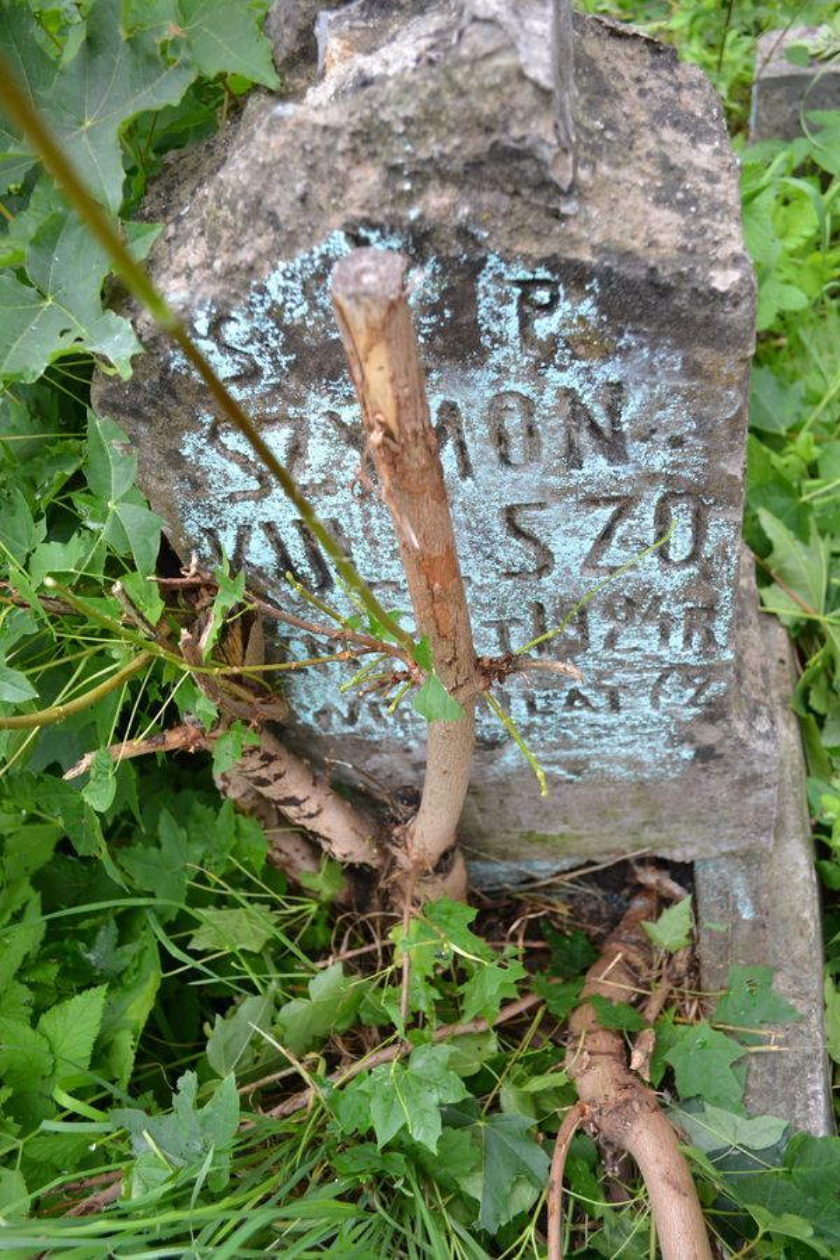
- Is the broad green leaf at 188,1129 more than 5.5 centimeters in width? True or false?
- True
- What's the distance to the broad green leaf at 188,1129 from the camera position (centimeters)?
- 111.9 centimeters
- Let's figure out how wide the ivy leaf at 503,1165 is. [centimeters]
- 7.4 centimeters
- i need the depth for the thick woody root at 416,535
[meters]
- 0.975 meters
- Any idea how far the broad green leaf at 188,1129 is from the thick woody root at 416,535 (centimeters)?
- 44.2 centimeters
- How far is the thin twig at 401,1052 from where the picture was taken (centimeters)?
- 122.2 centimeters
